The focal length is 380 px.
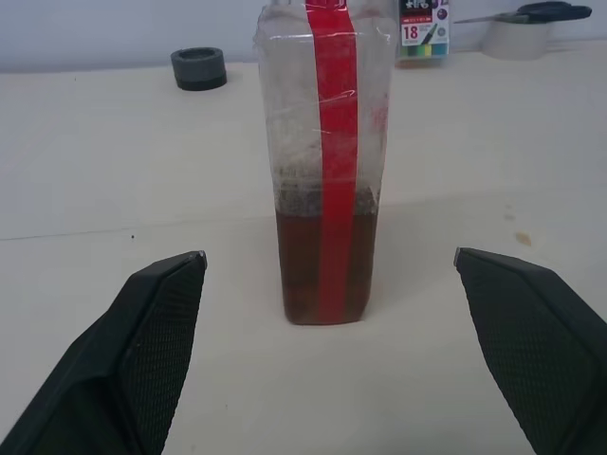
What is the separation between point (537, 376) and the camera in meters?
0.069

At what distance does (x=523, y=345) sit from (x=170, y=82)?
1.651 feet

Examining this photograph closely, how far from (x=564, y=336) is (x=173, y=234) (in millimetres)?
217

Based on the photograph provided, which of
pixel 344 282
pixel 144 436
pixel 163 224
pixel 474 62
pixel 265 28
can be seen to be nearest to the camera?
pixel 144 436

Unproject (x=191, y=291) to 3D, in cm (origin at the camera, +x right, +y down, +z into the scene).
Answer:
(-2.7, 1.5, 8.9)

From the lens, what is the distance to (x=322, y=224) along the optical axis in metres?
0.151

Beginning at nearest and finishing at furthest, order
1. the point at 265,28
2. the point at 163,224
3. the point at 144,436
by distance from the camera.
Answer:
the point at 144,436
the point at 265,28
the point at 163,224

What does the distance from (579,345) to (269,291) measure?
154 millimetres

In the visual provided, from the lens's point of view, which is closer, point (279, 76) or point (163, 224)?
point (279, 76)

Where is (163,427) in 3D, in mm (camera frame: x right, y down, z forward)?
(-26, 38, 70)

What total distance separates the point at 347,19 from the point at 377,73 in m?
0.019

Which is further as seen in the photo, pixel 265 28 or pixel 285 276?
pixel 285 276

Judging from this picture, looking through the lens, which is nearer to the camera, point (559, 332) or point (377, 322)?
point (559, 332)

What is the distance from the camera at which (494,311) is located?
0.083m

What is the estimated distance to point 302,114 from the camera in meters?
0.129

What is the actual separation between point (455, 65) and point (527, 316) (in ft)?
1.739

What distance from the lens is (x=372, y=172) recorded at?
14.1 cm

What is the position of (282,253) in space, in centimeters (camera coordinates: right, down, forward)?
(-0.9, 1.1, 16.4)

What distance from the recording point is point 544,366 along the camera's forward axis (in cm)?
6.7

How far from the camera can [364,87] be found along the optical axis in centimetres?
12.4

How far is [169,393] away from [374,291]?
14.0cm

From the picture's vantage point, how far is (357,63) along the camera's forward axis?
120 mm

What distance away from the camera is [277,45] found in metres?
0.118
